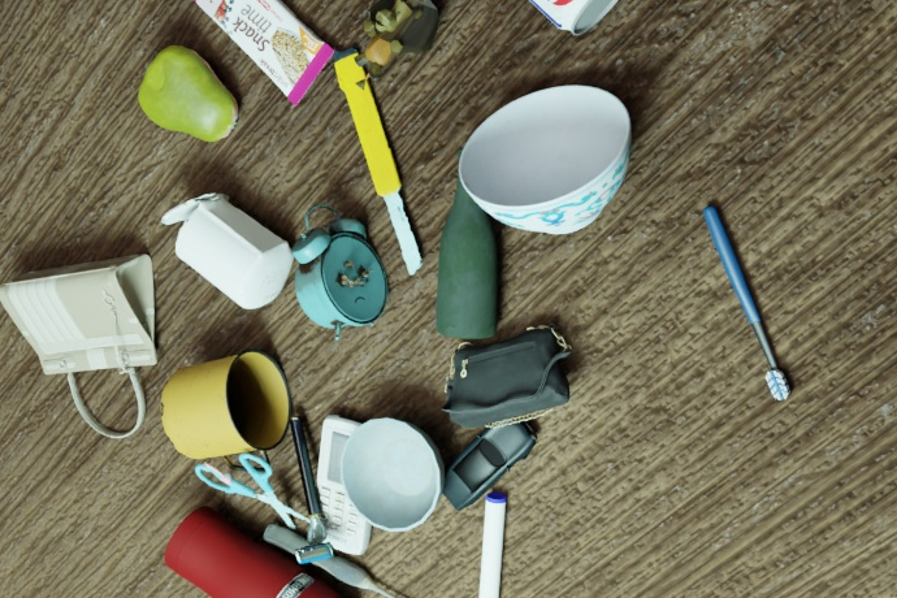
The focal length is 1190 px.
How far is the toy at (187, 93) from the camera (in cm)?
119.8
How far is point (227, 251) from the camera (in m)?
1.148
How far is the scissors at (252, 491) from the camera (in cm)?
119.7
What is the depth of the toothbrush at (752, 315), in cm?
97.3
